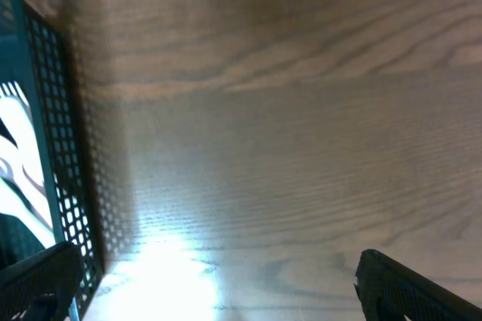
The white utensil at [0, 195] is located 26.8 centimetres from the end effector's fingertips.
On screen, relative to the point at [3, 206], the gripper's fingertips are lower.
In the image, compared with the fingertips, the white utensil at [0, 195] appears higher.
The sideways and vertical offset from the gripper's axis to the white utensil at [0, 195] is 20.3 centimetres to the left and 7.1 centimetres down.
